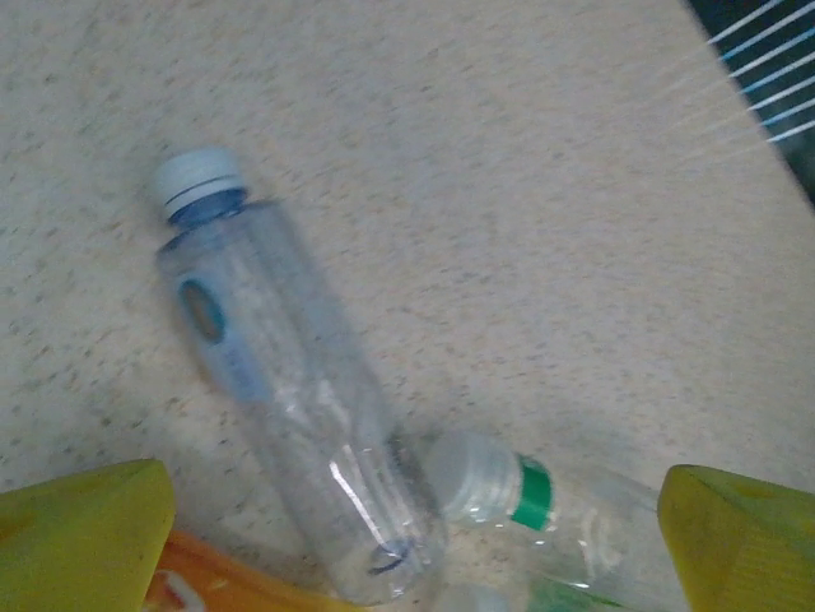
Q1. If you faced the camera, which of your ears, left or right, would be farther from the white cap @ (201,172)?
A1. left

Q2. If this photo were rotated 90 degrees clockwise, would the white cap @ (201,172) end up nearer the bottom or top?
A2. top

